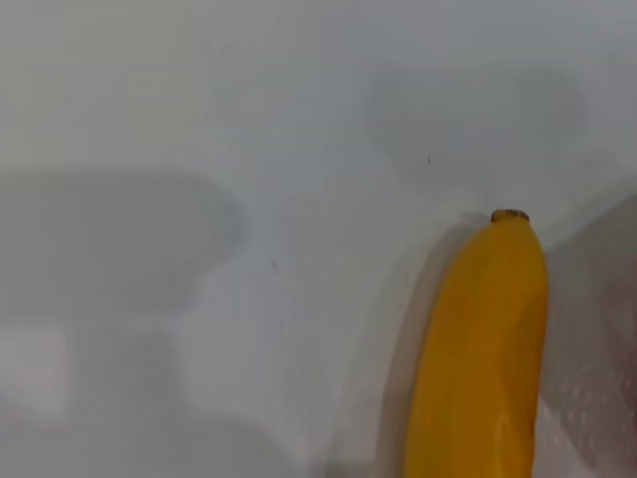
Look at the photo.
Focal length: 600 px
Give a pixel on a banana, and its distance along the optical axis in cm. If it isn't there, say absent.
(482,348), 19.6 cm

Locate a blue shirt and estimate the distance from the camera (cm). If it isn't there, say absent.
absent

